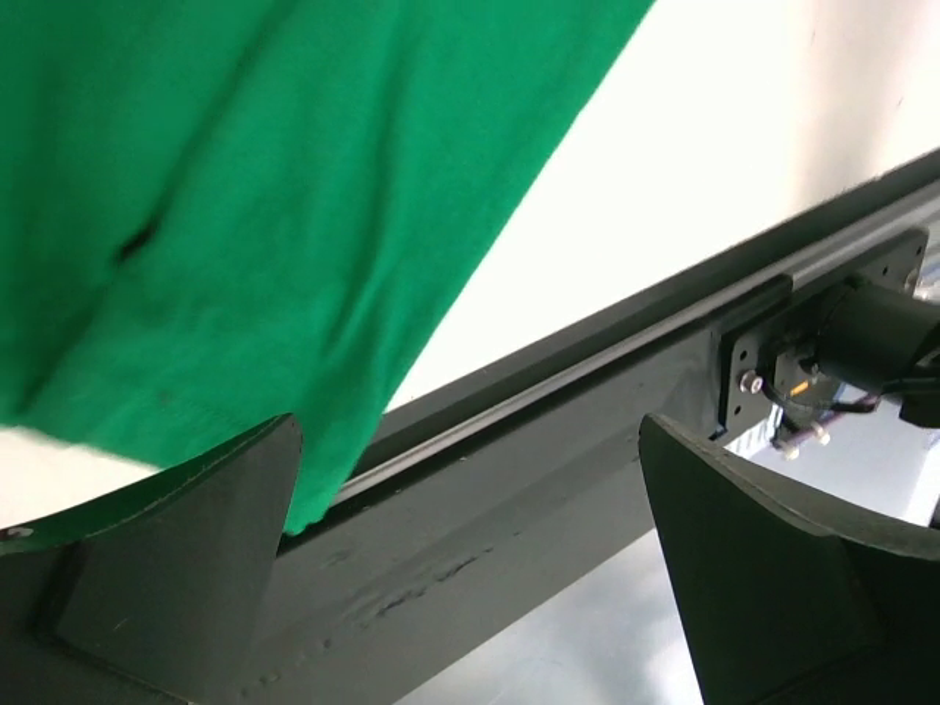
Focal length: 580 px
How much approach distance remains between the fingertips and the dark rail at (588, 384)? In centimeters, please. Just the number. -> 9.0
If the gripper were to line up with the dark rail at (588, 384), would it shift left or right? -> right
